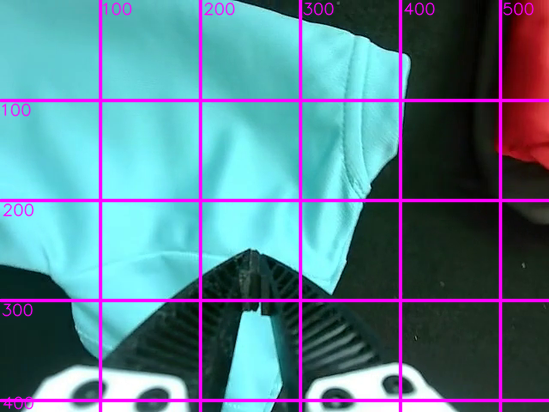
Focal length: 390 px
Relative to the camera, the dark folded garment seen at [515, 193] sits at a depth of 0.19 m.
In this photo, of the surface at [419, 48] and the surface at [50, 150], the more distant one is the surface at [419, 48].
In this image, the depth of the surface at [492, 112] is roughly 0.19 m.
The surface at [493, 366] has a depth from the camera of 0.24 m.
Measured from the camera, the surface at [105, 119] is 0.19 m away.
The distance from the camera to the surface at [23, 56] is 0.18 m.
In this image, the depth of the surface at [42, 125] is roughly 0.18 m.
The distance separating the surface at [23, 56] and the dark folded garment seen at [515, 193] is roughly 0.24 m.
